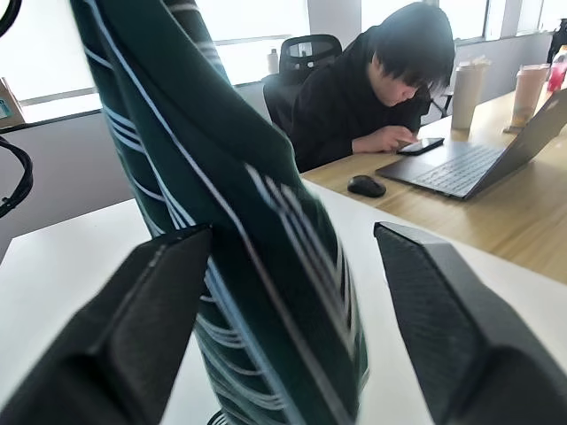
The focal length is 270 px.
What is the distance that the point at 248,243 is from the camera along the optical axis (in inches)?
4.06

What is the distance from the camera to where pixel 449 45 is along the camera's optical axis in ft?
2.194

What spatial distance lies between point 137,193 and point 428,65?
2.618ft

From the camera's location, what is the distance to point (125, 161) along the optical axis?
0.374 ft

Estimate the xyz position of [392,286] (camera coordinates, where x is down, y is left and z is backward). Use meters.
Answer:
(0.021, -0.035, -0.090)

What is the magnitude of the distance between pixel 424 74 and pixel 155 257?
83.0cm

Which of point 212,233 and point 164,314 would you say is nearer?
point 164,314

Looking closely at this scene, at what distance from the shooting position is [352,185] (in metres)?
0.694

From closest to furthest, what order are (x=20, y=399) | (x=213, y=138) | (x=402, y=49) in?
1. (x=20, y=399)
2. (x=213, y=138)
3. (x=402, y=49)

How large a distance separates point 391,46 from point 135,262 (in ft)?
2.735

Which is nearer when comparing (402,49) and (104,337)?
(104,337)

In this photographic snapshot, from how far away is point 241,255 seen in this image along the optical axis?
0.343ft

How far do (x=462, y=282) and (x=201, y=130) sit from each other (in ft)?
0.300

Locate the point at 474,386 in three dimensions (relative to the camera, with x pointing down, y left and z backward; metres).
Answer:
(0.034, -0.039, -0.056)

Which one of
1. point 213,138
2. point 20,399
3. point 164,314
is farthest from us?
point 213,138

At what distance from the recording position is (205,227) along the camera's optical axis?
0.094m

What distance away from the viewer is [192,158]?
98 millimetres

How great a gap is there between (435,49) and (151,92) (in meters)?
0.800

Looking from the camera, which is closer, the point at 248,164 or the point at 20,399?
the point at 20,399

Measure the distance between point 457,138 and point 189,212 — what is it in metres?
1.020

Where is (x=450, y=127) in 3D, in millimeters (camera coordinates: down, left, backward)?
(-361, -609, -1005)

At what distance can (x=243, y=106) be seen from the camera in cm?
9.8

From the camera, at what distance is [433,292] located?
0.066m
